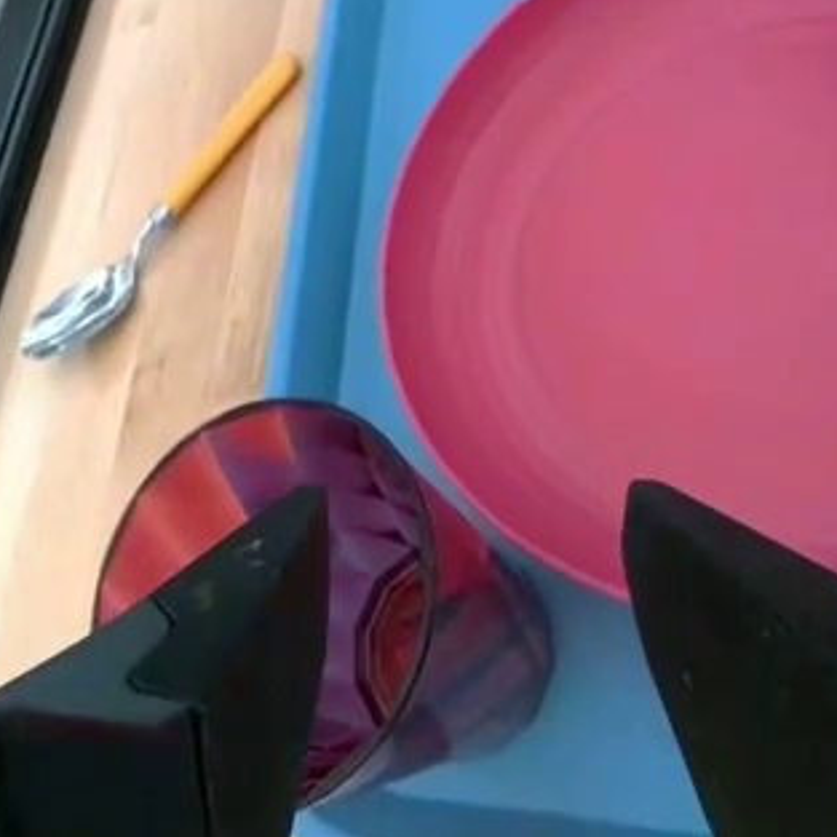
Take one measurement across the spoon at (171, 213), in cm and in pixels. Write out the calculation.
Physical size ≈ 17.8 cm
Endpoints: (39, 356), (290, 86)
Size in the image = √((290 − 39)² + (356 − 86)²) = 369 px
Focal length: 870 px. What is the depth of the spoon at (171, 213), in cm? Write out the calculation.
Depth = focal length × physical size ÷ size in the image = 870 × 17.8 ÷ 369 = 42.0 cm
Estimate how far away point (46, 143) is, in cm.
50.6
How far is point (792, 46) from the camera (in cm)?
28.9
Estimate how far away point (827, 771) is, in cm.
6.4
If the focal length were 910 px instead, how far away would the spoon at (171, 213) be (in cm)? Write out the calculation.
Depth = focal length × physical size ÷ size in the image = 910 × 17.8 ÷ 369 = 43.9 cm
